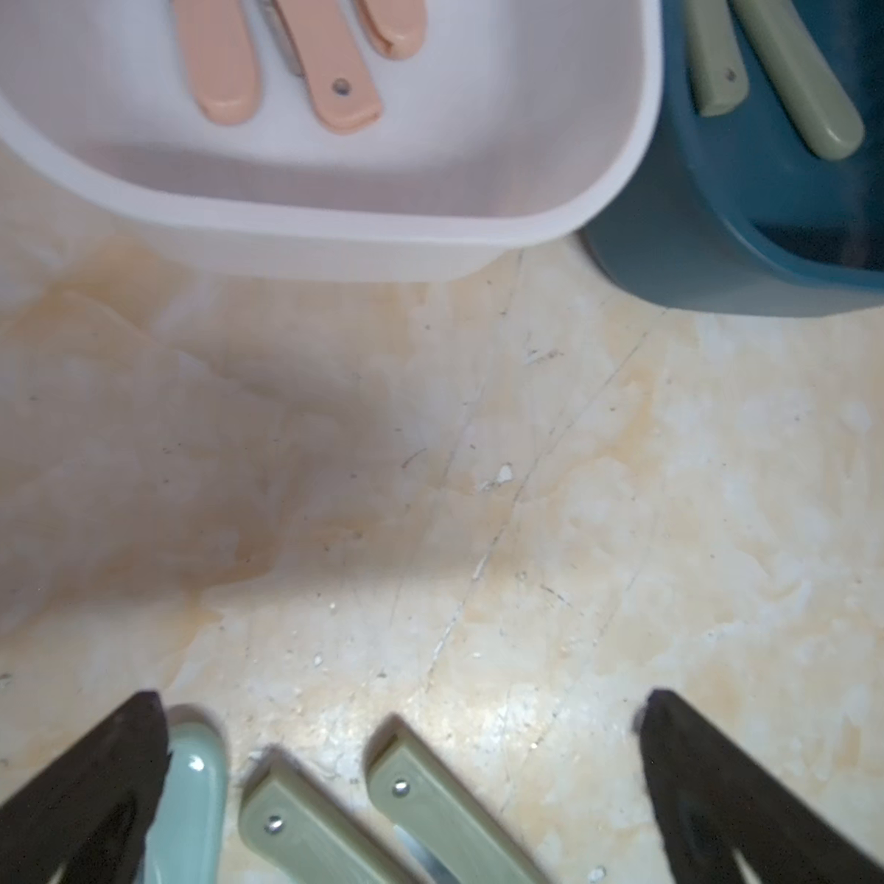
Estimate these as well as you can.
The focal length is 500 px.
Input: Relative to my gripper, is the sage-green folded knife @ (289, 830) on the left or the right?
Output: left
Input: For the hand to aim right at the sage-green folded knife @ (289, 830), up or down according to its camera?
Output: down
Input: Along the gripper's pointing direction, how far is the fingertip plane from the sage-green folded knife @ (289, 830)? (Unit: centimetres) Number only.
Output: 2.3
